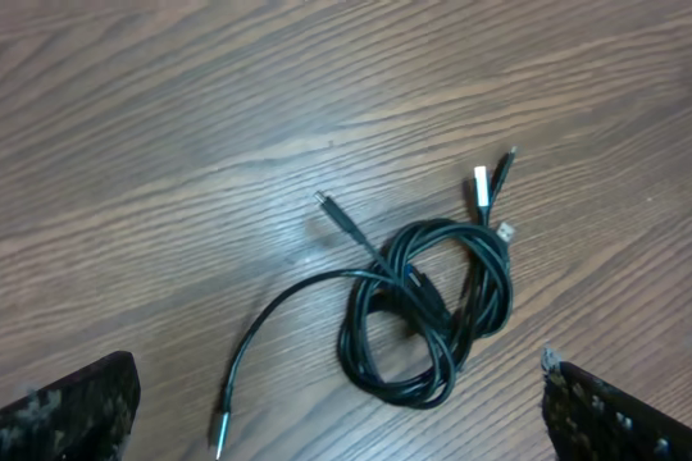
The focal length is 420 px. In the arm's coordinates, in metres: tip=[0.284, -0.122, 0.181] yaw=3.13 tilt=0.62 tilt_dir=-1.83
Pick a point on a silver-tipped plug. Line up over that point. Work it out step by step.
Silver-tipped plug: at (219, 428)
Spot straight below the gripper: (296, 320)
Gap right in the image ≈ -0.046 m
Gap up in the image ≈ -0.066 m
Image right, in the arm's axes = (cos(yaw), sin(yaw)) = (cos(3.13), sin(3.13)) = (-1.000, 0.012)
Image up, in the arm's axes = (-sin(yaw), cos(yaw)) = (-0.012, -1.000)
Move = gap right × image right + gap up × image up = -0.046 × (-1.000, 0.012) + (-0.066) × (-0.012, -1.000) = (0.047, 0.065) m
New position = tip + move = (0.284, -0.122) + (0.047, 0.065) = (0.331, -0.057) m
Length of the move = √(0.047² + 0.065²) = 0.080 m
Already lined up (within 0.02 m)? 0.080 ≥ 0.02, so no
